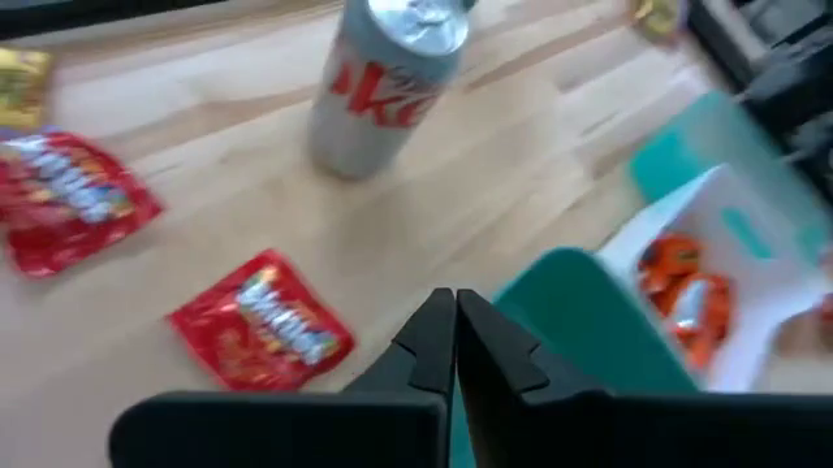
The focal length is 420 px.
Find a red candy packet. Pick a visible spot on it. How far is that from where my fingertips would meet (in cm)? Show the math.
Where the fingertips would meet: at (458, 311), depth ≈ 11.0 cm
Red candy packet: at (267, 338), depth ≈ 22.9 cm
Forward = object depth - fingertip depth = 22.9 - 11.0 = 11.9 cm
Right of the fingertips ≈ -9.3 cm
Down from the fingertips ≈ 3.6 cm
Distance = sqrt(forward^2 + right^2 + down^2) = sqrt(11.9^2 + (-9.3)^2 + 3.6^2) = 15.5 cm
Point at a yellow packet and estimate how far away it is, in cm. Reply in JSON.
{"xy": [24, 64], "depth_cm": 22.1}
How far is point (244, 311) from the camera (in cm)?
23.0
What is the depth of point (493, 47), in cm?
40.6
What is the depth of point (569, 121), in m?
0.42
